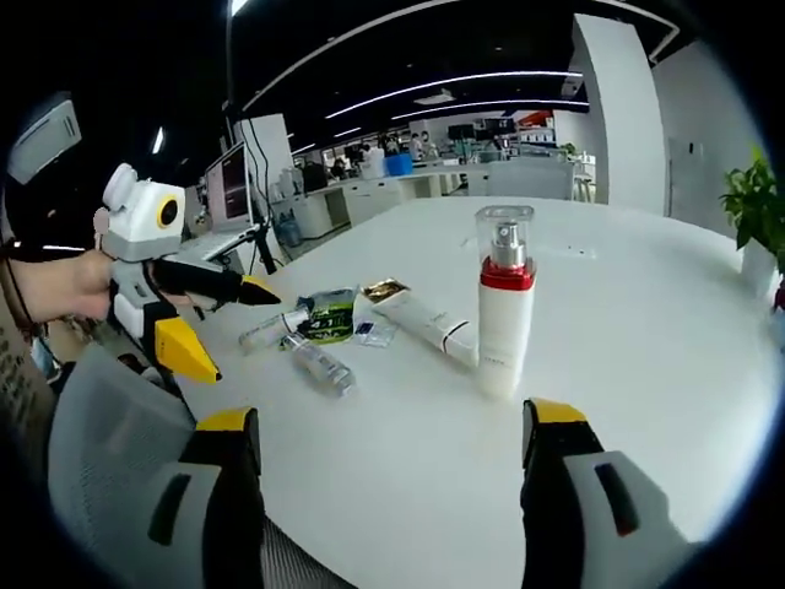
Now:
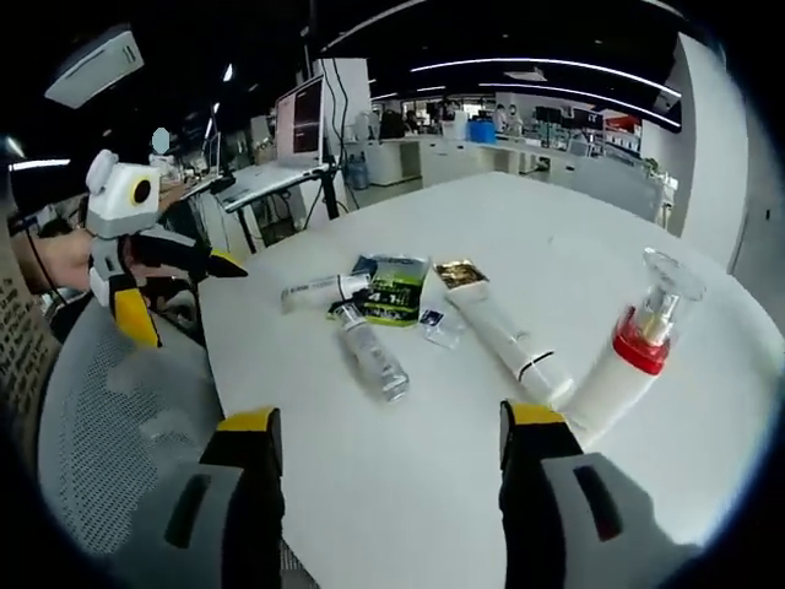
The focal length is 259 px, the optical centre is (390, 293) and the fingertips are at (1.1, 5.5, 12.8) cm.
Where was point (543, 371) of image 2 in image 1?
[461, 338]
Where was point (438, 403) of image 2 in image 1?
[381, 387]
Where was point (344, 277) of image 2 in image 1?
[287, 314]
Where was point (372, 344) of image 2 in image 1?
[317, 354]
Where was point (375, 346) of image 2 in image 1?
[320, 354]
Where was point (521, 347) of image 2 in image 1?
[439, 326]
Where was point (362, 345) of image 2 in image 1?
[310, 357]
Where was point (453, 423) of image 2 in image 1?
[397, 400]
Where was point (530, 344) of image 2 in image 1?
[446, 321]
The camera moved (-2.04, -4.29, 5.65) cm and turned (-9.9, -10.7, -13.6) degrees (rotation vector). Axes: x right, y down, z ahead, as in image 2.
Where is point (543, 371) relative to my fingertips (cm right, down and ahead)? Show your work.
Match in image 1: (461, 338)
Lens distortion: too large to triangulate
Depth ≈ 18.9 cm
Right of the camera ≈ 13.3 cm
Down from the camera ≈ 6.7 cm
Offset = (right, down, depth) − fingertips = (13.3, 6.7, 18.9) − (1.1, 5.5, 12.8) = (12.2, 1.2, 6.1) cm
Between the fingers? no
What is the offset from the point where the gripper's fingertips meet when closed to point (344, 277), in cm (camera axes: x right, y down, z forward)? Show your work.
Match in image 1: (287, 314)
Lens distortion: small
Corrected for the turn = (287, 314) rotated by (9.9, 10.7, 13.6) degrees = (342, 251)
Disparity in y = 251 − 277 = -26 px
Pixels from centre = 251 − 293 = -42 px
Depth = (focal length × move down − pixels from centre × move ahead) / disparity = (259 × (-4.29) − (-42) × 5.65) / (-26) = (-1111.11 − (-237.3)) / (-26) = -873.81 / (-26) = 33.6 cm
Right of the camera = (x − centre x) × depth / focal length = (344 − 390) × 33.6 / 259 = -6.0 cm
Down from the camera = (y − centre y) × depth / focal length = (277 − 293) × 33.6 / 259 = -2.1 cm
Offset = (right, down, depth) − fingertips = (-6.0, -2.1, 33.6) − (1.1, 5.5, 12.8) = (-7.1, -7.6, 20.8) cm
Between the fingers? no
